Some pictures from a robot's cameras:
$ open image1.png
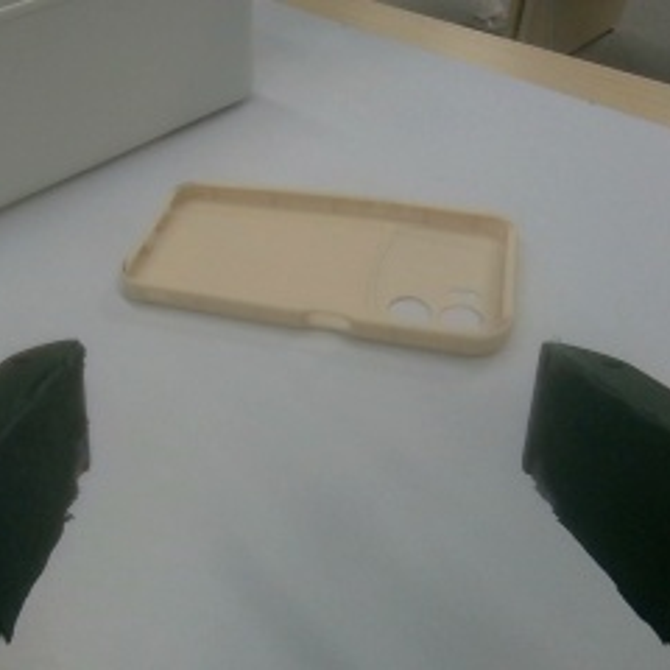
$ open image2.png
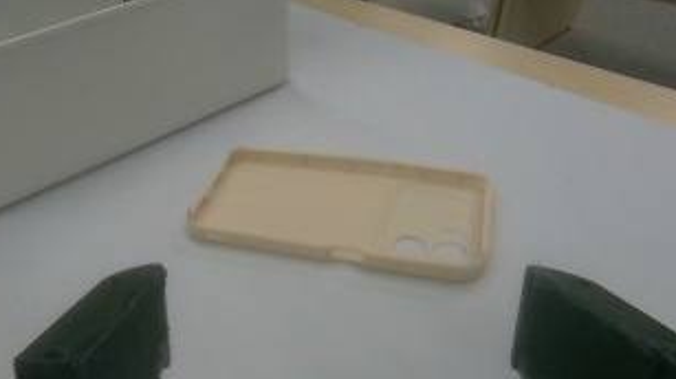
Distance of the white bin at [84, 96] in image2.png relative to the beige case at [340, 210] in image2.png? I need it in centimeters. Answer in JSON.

{"value_cm": 17.4}

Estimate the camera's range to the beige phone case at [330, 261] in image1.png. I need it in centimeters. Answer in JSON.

{"value_cm": 27.9}

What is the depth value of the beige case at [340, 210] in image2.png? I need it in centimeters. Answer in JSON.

{"value_cm": 28.4}

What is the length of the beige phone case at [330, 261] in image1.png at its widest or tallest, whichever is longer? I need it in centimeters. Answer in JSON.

{"value_cm": 17.1}

